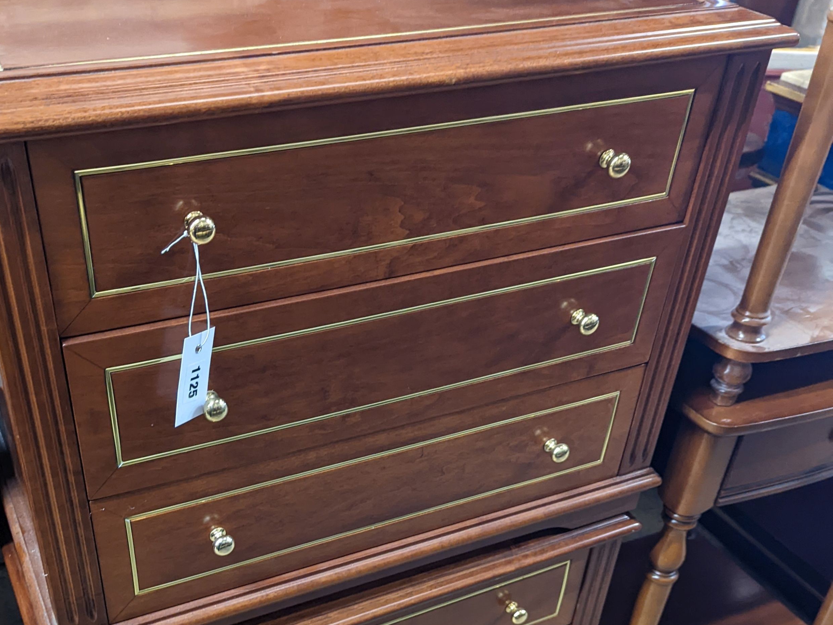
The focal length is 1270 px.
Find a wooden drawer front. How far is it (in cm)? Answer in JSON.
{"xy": [363, 189], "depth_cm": 117.1}
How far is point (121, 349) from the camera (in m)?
1.142
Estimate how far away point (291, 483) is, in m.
1.326
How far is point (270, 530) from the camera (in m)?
1.353
